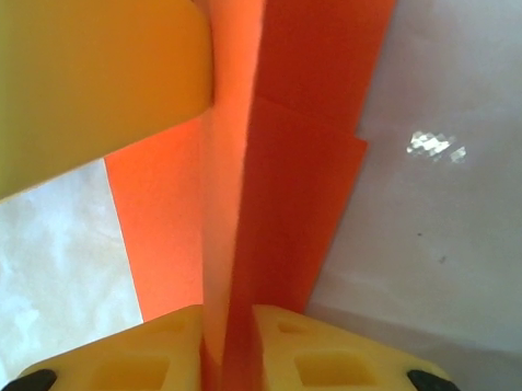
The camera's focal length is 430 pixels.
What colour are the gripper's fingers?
Yellow with black tips.

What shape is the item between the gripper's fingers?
It is a flat sheet or strip with a raised fold running along it.

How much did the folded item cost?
Can't tell from the photo.

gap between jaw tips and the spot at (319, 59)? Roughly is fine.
6 centimetres

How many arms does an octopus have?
An octopus has eight arms.

